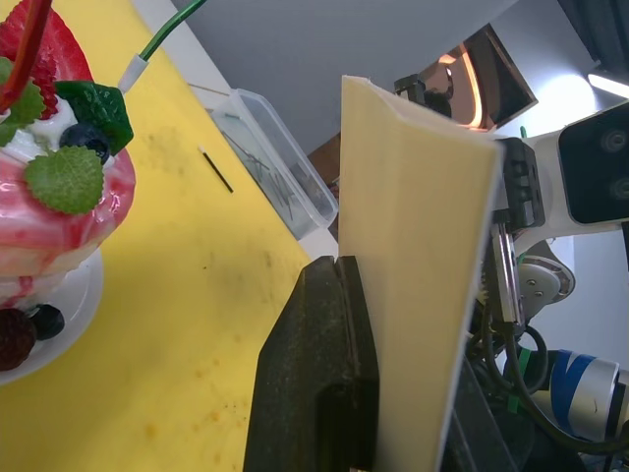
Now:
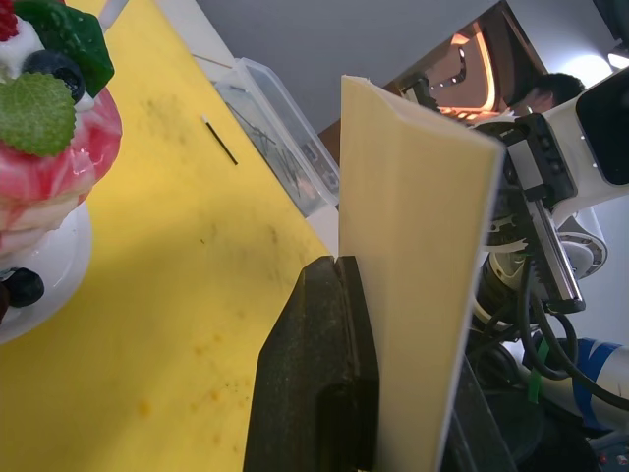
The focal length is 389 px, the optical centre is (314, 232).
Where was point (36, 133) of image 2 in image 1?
[72, 196]
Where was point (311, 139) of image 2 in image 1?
[301, 161]
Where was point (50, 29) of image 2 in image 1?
[83, 103]
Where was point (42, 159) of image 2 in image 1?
[74, 215]
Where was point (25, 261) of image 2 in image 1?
[47, 297]
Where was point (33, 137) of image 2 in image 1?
[70, 199]
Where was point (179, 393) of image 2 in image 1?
[182, 415]
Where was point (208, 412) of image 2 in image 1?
[209, 432]
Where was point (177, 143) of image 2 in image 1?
[177, 174]
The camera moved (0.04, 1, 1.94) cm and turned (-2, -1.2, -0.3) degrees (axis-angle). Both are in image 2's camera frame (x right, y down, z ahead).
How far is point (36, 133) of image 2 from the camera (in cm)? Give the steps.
Same point in image 1: (72, 196)
Lens distortion: small
With the camera's turn undone = (72, 196) rotated by (2, 1.2, 0.3) degrees = (82, 182)
Shift in y = 182 - 133 = 49 px
Pixels from centre = 182 - 232 = -50 px
Depth = (focal length * move down - pixels from centre * move ahead) / shift = (389 * 1 - (-50) * 1.94) / 49 = (389 - (-97)) / 49 = 486 / 49 = 9.9 cm
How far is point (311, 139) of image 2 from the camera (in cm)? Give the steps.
Same point in image 1: (301, 161)
Lens distortion: small
With the camera's turn undone = (301, 161) rotated by (2, 1.2, 0.3) degrees = (309, 147)
Shift in y = 147 - 139 = 8 px, too small to triangulate
Depth ≈ 61.5 cm
